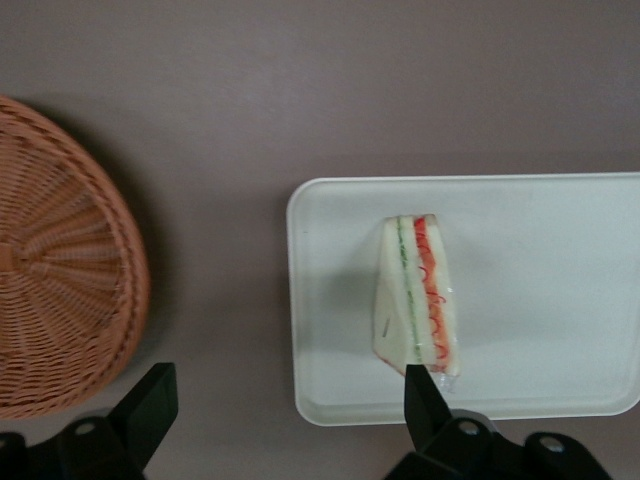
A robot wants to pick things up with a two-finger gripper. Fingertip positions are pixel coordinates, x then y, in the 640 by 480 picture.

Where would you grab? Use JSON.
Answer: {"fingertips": [[372, 325], [479, 311]]}

